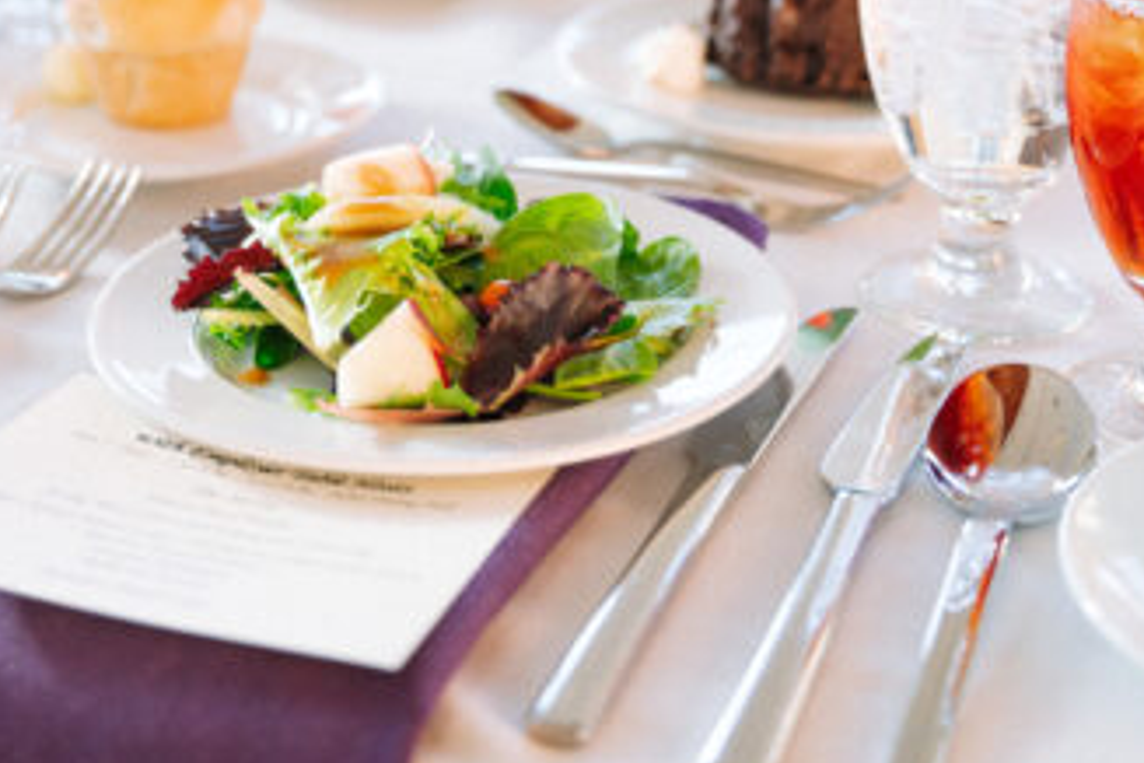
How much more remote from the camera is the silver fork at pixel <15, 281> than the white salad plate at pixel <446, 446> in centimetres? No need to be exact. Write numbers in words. fourteen centimetres
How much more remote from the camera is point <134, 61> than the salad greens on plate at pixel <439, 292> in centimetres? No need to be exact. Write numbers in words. twenty-one centimetres
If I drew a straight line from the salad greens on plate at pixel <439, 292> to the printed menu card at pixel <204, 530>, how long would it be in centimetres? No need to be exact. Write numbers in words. nine centimetres
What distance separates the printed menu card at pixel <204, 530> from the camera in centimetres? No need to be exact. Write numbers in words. sixty-nine centimetres
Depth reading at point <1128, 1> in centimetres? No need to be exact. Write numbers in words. seventy-seven centimetres
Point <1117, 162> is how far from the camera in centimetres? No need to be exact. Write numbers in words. seventy-eight centimetres
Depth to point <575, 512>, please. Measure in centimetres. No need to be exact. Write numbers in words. seventy centimetres
